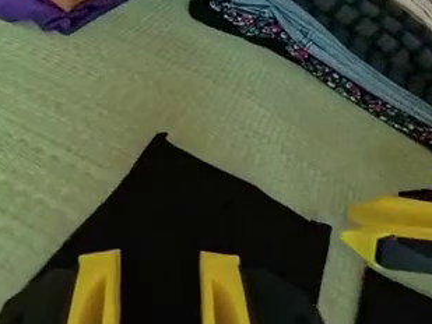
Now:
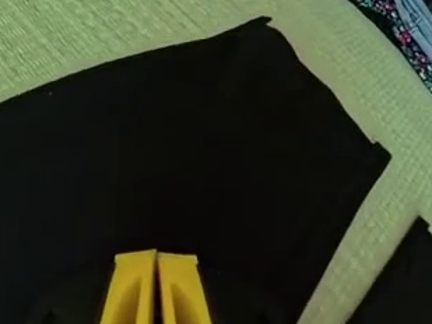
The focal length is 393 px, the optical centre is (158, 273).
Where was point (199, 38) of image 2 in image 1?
[113, 186]
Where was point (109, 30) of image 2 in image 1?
[21, 222]
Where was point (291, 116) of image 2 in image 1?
[225, 228]
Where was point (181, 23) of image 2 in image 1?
[85, 173]
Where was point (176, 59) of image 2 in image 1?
[97, 226]
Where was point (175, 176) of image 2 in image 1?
out of view
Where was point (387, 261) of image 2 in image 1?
out of view
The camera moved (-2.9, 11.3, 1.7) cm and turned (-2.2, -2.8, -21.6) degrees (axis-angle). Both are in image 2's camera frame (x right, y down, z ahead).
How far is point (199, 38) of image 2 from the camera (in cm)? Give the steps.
Match in image 1: (113, 186)
Lens distortion: too large to triangulate
Depth by eye ≈ 31.5 cm
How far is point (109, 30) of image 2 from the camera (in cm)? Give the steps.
Match in image 1: (21, 222)
Lens distortion: too large to triangulate
Depth by eye ≈ 28.3 cm
